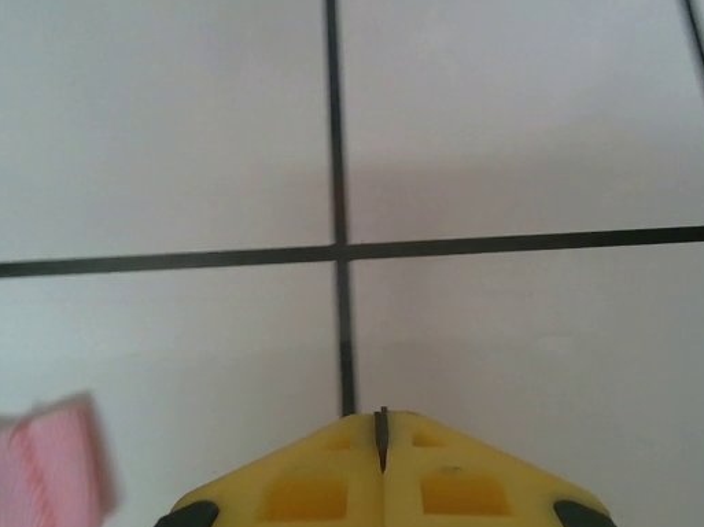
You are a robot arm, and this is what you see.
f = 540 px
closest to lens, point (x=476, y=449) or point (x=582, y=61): point (x=476, y=449)
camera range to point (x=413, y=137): 14 cm
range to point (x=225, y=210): 13 cm
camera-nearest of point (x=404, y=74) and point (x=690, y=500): point (x=690, y=500)
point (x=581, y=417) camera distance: 12 cm
